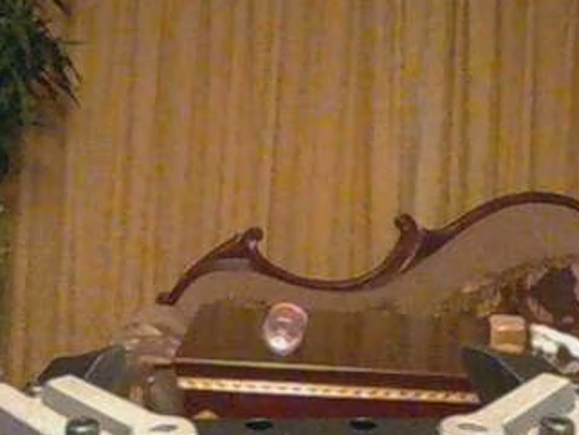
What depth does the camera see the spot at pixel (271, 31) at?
3.13 meters
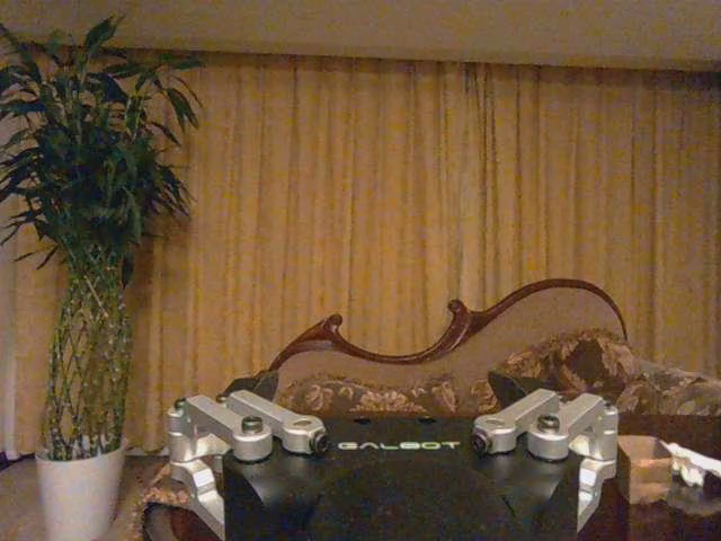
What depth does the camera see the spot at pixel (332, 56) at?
2.56 meters
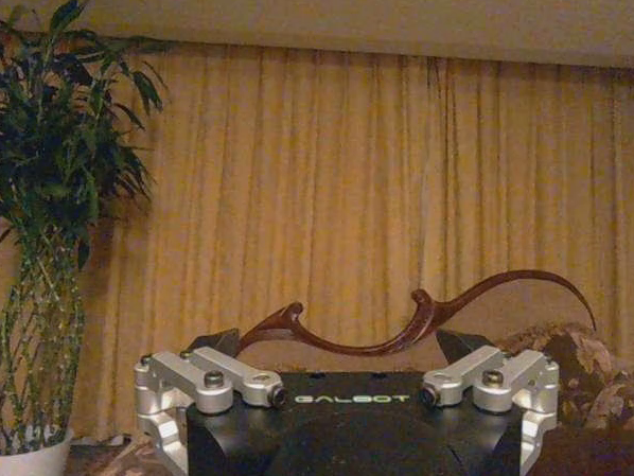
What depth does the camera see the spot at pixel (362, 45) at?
2.36 meters
